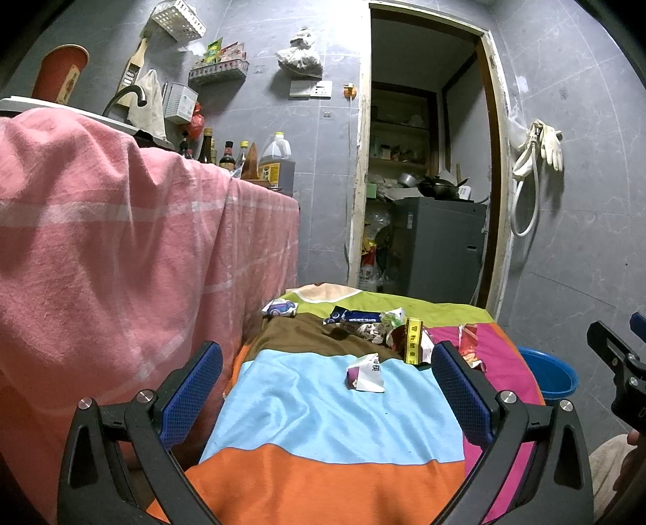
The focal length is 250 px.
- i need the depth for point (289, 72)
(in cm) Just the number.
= 77.1
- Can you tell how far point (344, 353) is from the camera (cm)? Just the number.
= 32.6
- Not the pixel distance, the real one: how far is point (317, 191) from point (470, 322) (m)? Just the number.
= 0.712
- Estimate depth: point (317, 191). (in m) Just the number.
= 0.918
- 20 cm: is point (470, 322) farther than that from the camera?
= Yes.
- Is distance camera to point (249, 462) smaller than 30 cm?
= Yes.
